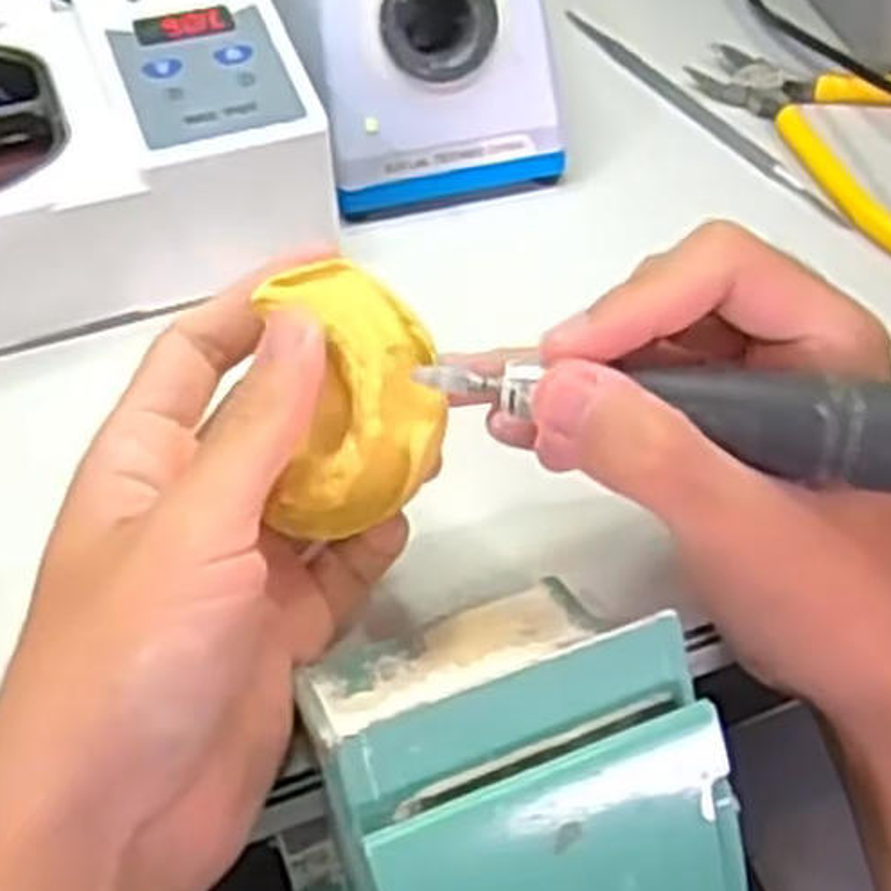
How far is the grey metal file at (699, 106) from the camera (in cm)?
51.8
